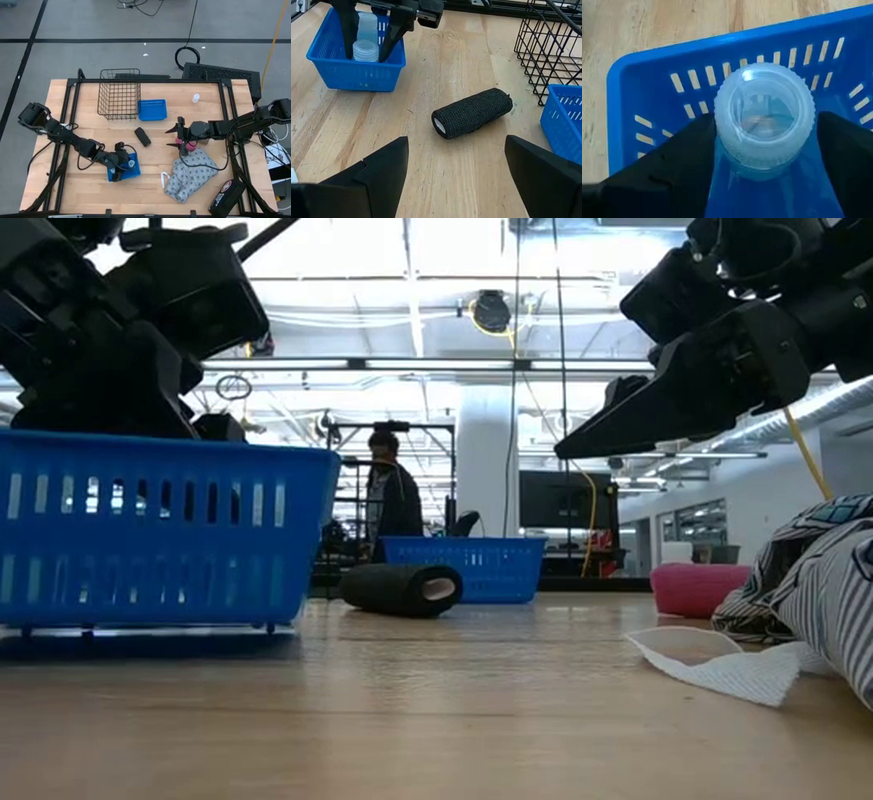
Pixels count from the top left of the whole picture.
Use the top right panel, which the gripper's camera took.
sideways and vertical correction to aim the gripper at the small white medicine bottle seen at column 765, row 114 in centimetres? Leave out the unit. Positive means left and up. 0.2, 0.8
